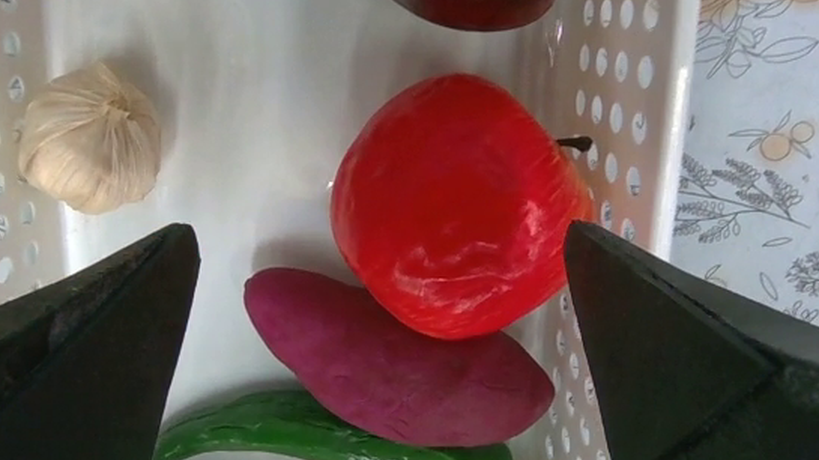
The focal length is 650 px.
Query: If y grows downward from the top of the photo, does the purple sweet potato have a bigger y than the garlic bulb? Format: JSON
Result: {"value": "yes"}
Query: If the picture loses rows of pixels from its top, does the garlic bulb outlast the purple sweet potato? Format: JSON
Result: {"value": "no"}
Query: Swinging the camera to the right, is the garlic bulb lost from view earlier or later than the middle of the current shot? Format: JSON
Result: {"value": "earlier"}
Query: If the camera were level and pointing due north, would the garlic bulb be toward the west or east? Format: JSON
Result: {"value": "west"}
